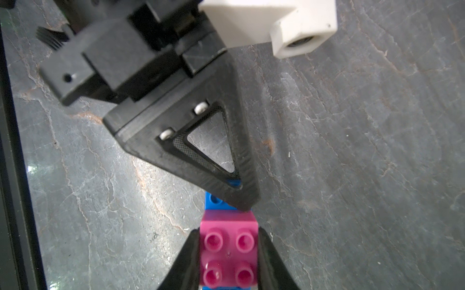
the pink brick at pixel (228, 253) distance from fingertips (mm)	11
